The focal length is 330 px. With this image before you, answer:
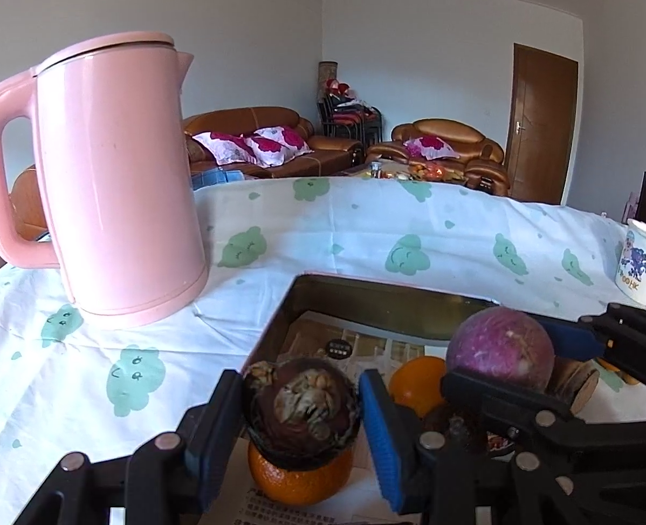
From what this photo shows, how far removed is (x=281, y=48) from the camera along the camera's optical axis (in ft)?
10.841

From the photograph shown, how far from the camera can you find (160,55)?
18.6 centimetres

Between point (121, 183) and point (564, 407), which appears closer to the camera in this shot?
point (564, 407)

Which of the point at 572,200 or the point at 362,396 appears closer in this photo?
the point at 362,396

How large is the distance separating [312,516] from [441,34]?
15.199 feet

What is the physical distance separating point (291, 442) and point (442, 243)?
32.2cm

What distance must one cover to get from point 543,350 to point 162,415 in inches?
7.84

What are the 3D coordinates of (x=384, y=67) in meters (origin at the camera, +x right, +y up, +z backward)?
(0.839, 2.589, -3.773)

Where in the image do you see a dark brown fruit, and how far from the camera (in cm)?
(302, 406), 9.7 cm

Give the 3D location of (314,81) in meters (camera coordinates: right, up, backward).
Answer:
(-0.075, 2.490, -4.033)

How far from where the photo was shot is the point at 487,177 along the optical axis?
9.717 feet

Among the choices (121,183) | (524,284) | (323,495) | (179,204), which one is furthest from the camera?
(524,284)

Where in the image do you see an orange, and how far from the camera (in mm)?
(299, 482), 109 mm

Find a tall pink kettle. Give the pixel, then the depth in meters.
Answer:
(116,179), 0.197 meters

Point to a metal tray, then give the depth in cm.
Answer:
[391,298], 22.3 cm

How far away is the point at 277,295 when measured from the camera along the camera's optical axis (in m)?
0.278

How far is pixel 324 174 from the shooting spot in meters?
2.804

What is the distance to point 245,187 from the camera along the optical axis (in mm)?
380

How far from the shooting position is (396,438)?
0.247 ft

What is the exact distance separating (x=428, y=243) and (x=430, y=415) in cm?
24.7

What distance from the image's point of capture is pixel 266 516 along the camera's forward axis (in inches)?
4.55
